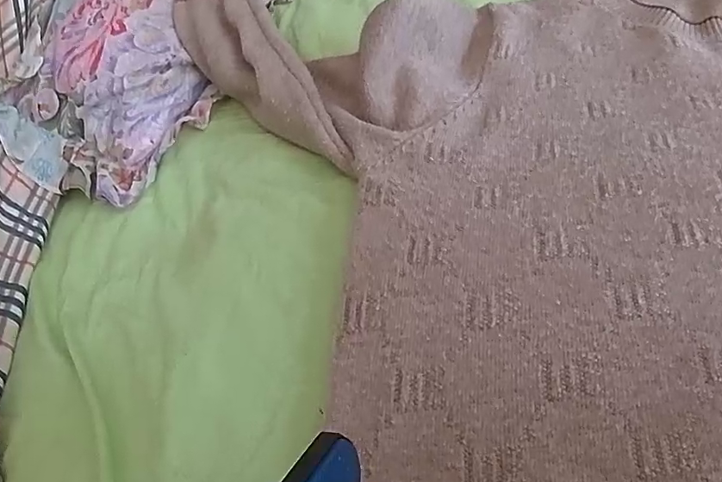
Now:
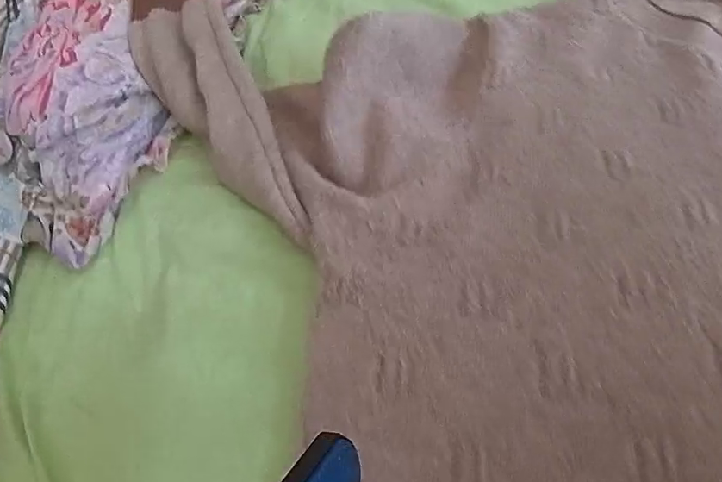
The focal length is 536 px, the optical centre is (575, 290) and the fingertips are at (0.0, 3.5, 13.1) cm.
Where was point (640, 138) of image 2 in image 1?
[616, 92]
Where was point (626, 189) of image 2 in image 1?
[605, 126]
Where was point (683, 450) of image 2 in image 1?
[650, 293]
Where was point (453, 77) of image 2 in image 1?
[466, 50]
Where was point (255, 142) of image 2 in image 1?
[301, 93]
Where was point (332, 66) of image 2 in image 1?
[370, 35]
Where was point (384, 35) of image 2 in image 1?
[413, 12]
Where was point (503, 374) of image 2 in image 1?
[510, 246]
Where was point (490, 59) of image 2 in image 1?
[496, 37]
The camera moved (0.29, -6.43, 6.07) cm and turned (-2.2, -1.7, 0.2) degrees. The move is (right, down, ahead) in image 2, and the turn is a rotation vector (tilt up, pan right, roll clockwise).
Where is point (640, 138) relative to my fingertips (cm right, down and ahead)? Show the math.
In image 1: (616, 92)
Lens distortion: too large to triangulate
Depth: about 26.6 cm
Right of the camera: about 3.3 cm
Down from the camera: about -7.8 cm
Offset = (right, down, depth) - fingertips = (3.3, -7.8, 26.6) - (0.0, 3.5, 13.1) = (3.3, -11.3, 13.5) cm
Between the fingers? no
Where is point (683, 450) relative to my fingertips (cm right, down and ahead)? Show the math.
In image 1: (650, 293)
Lens distortion: small
Corrected for the turn = (650, 293) rotated by (2.2, 1.7, -0.2) degrees = (666, 272)
Disparity in y = 272 - 450 = -178 px
Pixels from centre = 272 - 290 = -18 px
Depth = (focal length * move down - pixels from centre * move ahead) / disparity = (536 * (-6.43) - (-18) * 6.07) / (-178) = (-3446.48 - (-109.26)) / (-178) = -3337.22 / (-178) = 18.7 cm
Right of the camera: about 4.0 cm
Down from the camera: about 5.9 cm
Offset = (right, down, depth) - fingertips = (4.0, 5.9, 18.7) - (0.0, 3.5, 13.1) = (4.0, 2.4, 5.6) cm
Between the fingers? no
